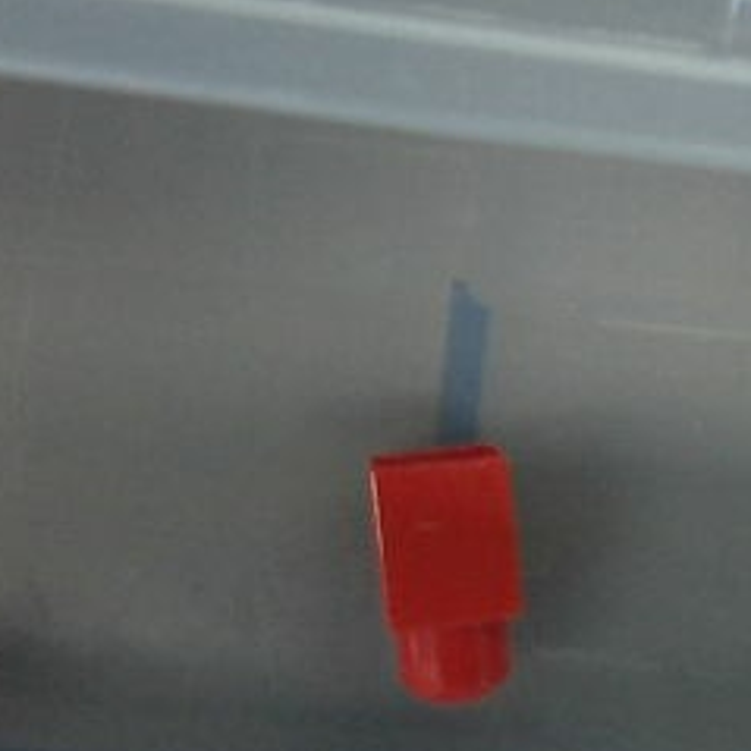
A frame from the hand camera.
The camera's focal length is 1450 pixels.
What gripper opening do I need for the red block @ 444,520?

32 mm

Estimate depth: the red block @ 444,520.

Looks like 328 mm.

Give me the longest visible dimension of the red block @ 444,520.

Somewhere around 59 mm.

